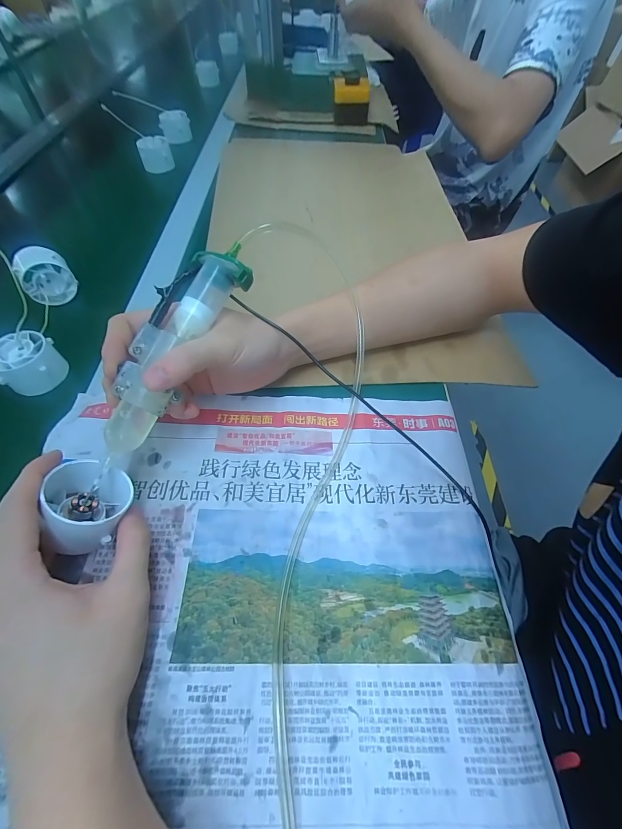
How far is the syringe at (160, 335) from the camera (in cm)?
24.1
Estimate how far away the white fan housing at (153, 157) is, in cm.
58.8
